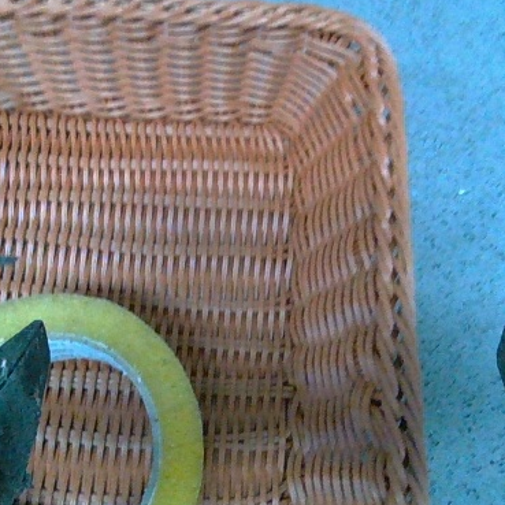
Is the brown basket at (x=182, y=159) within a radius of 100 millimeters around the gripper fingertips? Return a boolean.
false
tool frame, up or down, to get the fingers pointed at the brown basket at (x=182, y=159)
down
